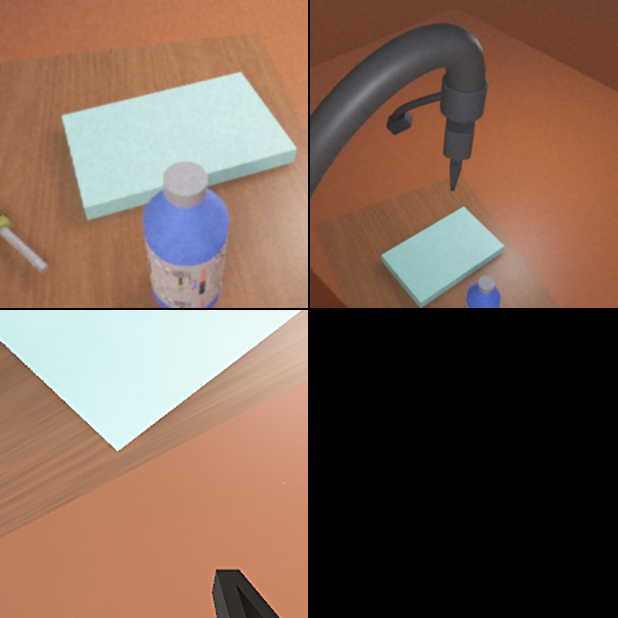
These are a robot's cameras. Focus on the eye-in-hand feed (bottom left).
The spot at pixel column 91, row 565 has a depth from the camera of 500 millimeters.
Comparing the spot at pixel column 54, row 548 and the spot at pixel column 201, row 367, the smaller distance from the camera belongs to the spot at pixel column 201, row 367.
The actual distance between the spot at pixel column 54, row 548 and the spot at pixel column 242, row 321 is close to 224 millimeters.
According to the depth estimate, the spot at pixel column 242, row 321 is 374 millimeters from the camera.
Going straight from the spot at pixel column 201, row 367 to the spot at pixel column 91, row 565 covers 194 millimeters.
